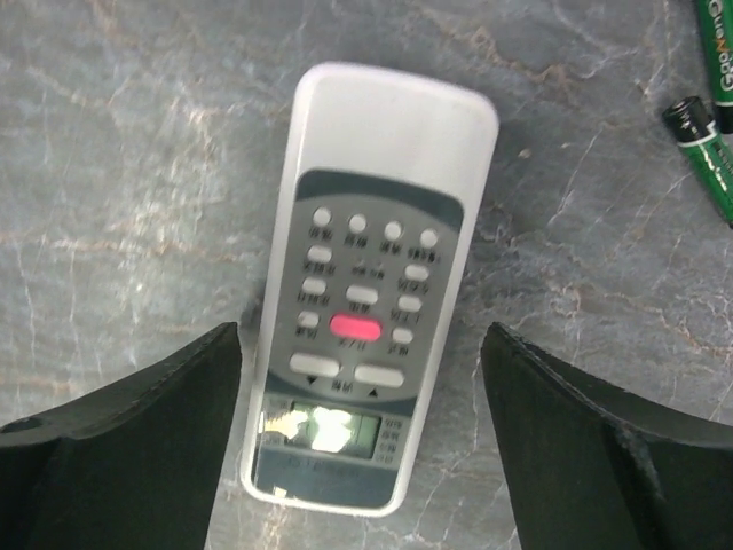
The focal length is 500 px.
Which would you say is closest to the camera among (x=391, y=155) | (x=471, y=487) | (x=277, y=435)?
(x=391, y=155)

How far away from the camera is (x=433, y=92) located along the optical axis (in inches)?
4.93

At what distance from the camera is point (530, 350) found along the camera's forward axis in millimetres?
119

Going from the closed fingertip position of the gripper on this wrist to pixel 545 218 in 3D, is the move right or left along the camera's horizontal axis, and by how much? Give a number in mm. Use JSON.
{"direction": "right", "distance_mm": 56}

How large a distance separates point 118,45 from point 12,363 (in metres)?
0.106

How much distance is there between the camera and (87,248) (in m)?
0.149

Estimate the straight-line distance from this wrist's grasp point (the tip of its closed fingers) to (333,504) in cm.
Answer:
5.7

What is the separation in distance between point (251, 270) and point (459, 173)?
0.226ft

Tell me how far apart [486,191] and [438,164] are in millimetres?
26

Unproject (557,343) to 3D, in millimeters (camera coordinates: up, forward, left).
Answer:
(-22, 162, -62)

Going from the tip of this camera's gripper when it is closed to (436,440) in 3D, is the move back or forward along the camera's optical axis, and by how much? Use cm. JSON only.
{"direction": "forward", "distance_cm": 2.1}

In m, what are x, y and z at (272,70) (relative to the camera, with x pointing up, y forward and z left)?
(0.057, 0.137, 0.026)

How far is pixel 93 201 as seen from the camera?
0.145m

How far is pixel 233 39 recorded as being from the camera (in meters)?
0.135

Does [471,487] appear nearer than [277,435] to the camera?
No

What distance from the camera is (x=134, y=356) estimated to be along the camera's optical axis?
0.521ft

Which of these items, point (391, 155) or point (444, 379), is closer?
point (391, 155)

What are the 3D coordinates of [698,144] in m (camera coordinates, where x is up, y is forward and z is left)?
(0.036, 0.138, -0.093)

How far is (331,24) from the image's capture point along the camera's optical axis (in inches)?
5.29

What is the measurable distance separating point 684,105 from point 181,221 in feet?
0.482

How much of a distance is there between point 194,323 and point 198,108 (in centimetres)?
6.5

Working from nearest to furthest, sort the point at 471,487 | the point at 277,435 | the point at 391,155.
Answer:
the point at 391,155, the point at 277,435, the point at 471,487

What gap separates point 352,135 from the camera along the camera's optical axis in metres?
0.127

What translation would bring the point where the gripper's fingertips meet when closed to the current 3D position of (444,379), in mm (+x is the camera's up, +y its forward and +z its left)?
(-18, 15, -28)

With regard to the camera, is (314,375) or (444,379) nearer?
(314,375)

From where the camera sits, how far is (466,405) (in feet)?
0.548

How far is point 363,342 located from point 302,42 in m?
0.085
